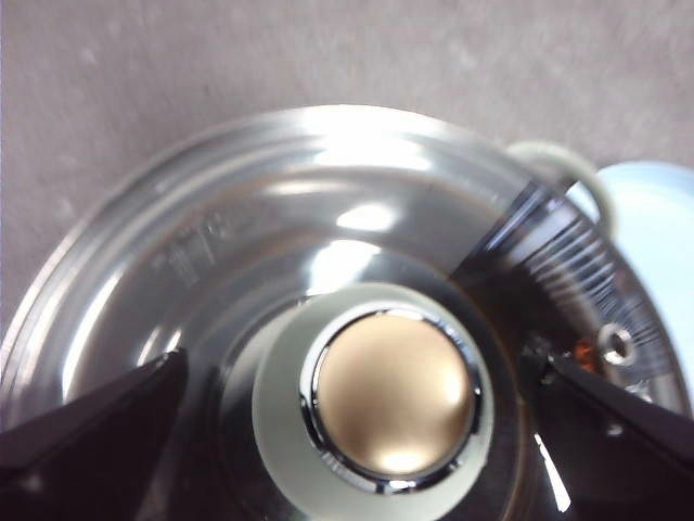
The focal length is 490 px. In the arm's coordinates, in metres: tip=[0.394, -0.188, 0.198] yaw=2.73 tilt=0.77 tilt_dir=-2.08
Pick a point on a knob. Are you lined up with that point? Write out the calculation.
Knob: at (396, 396)
Where the gripper would land, going straight down: (354, 360)
Offset right in the image ≈ 0.008 m
Offset up in the image ≈ -0.013 m
Image right, in the arm's axes = (cos(yaw), sin(yaw)) = (cos(2.73), sin(2.73)) = (-0.916, 0.400)
Image up, in the arm's axes = (-sin(yaw), cos(yaw)) = (-0.400, -0.916)
Move = offset right × image right + offset up × image up = 0.008 × (-0.916, 0.400) + (-0.013) × (-0.400, -0.916) = (-0.002, 0.015) m
Target = tip + move = (0.394, -0.188) + (-0.002, 0.015) = (0.392, -0.173) m
Distance to move = √((-0.002)² + 0.015²) = 0.015 m
Lined up (within 0.02 m)? 0.015 < 0.02, so yes
